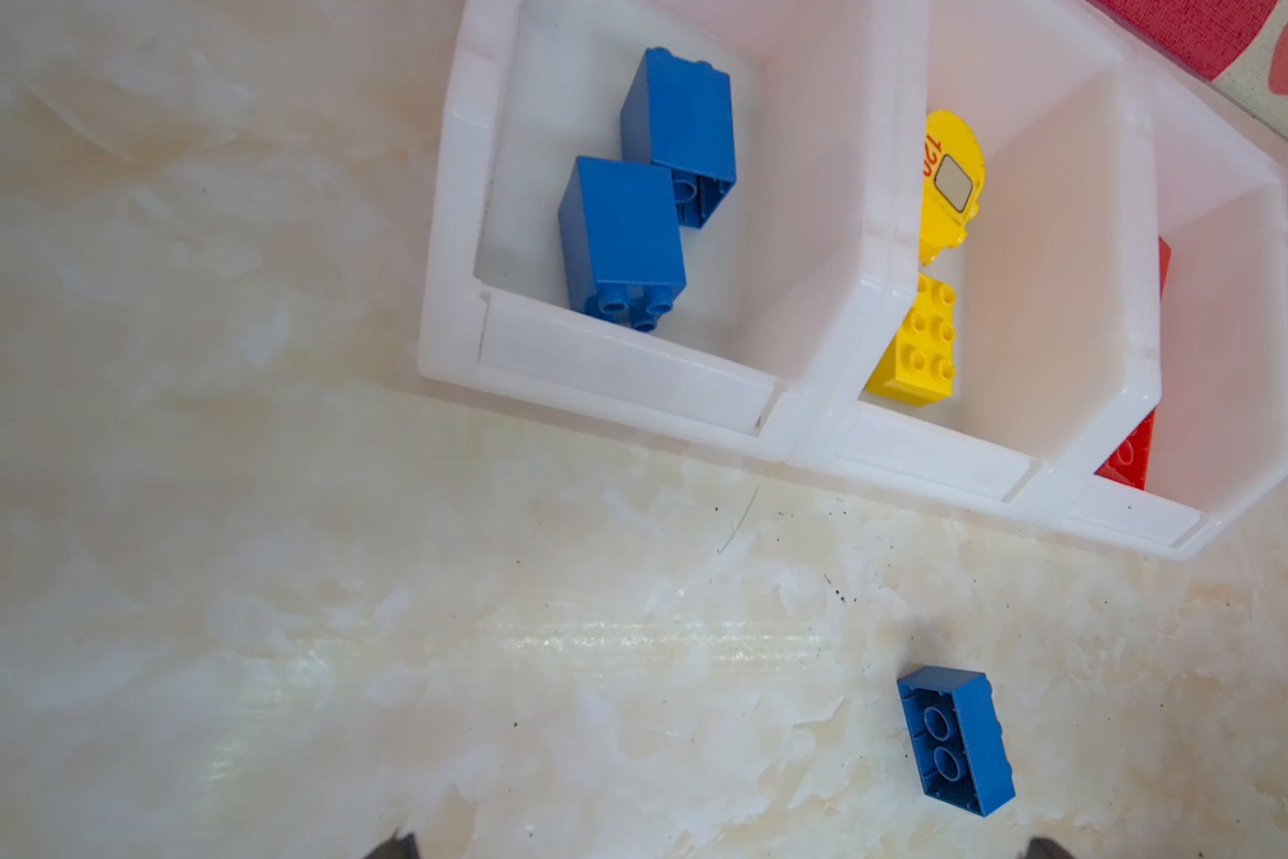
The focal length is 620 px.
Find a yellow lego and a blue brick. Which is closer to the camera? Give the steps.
Yellow lego: pixel (954, 181), depth ≈ 26.5 cm
Blue brick: pixel (617, 208), depth ≈ 19.6 cm
Compare the depths: 19.6 < 26.5
Answer: blue brick
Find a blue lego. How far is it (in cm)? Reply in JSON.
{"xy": [679, 97], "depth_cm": 21.1}
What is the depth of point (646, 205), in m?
0.20
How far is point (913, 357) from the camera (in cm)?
25.4
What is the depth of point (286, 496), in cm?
17.9
